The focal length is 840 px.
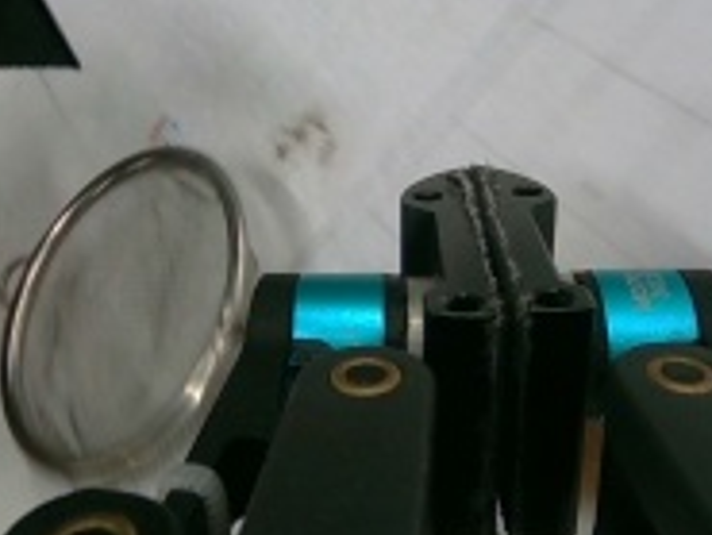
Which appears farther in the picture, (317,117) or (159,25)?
(159,25)

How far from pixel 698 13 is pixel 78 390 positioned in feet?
0.49

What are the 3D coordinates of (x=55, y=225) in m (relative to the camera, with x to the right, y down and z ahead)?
(-0.078, -0.011, 0.219)

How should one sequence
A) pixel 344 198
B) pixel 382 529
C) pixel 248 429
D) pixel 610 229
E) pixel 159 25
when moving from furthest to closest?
pixel 159 25
pixel 344 198
pixel 610 229
pixel 248 429
pixel 382 529

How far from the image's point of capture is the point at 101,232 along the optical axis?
21.2 cm

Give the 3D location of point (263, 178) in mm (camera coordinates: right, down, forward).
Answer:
(-20, -19, 182)

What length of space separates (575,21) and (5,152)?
0.19 meters

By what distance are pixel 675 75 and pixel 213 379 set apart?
0.337ft

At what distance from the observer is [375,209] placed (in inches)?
6.26

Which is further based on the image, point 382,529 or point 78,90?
point 78,90

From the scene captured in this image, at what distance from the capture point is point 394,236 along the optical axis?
0.15m

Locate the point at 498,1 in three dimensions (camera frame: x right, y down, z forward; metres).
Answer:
(0.028, -0.052, 0.160)

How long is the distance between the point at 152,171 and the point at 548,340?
154 mm

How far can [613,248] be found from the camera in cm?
12.6

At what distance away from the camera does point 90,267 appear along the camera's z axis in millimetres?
209

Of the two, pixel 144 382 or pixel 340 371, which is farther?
pixel 144 382

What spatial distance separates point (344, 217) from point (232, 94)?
5.7 centimetres

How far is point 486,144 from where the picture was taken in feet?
0.49

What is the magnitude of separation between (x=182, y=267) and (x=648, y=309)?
12.8cm

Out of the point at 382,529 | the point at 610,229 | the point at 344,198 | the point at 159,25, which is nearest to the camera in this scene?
the point at 382,529

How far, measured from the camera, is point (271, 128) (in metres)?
0.19

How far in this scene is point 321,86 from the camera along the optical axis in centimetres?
18.3

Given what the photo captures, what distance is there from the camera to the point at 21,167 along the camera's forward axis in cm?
25.2
